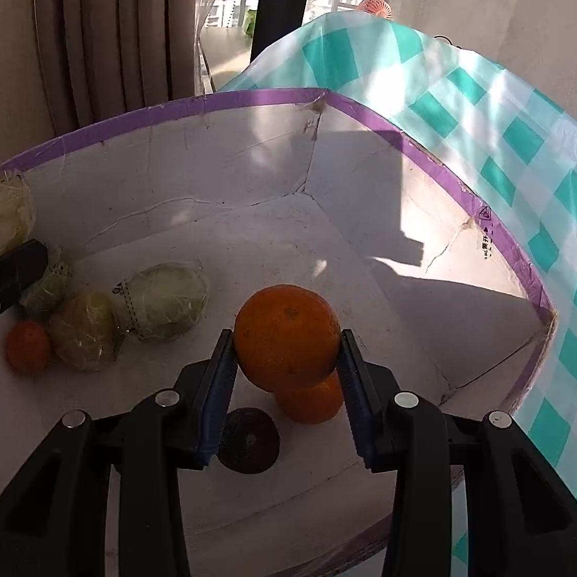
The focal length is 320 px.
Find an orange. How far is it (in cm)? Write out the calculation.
Pixel: (285, 338)
Opposite edges: (233, 344), (340, 330)
Size in the image = sqrt((340 - 233)**2 + (344 - 330)**2) = 108 px
Actual size ~ 3.9 cm
Distance from the camera = focal length * actual size / size in the image = 320 * 3.9 / 108 = 11.6 cm
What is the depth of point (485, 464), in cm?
5.2
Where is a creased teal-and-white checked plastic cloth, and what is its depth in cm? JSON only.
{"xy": [547, 161], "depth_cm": 33.4}
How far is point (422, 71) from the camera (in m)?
0.315
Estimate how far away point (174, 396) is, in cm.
7.5
